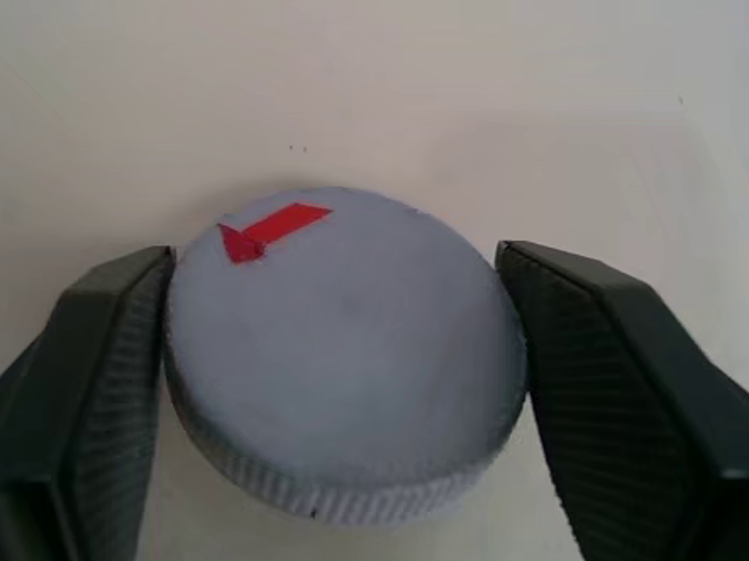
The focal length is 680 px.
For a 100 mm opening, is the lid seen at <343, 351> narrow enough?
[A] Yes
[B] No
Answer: A
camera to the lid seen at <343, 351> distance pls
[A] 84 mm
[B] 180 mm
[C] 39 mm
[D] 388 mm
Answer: A
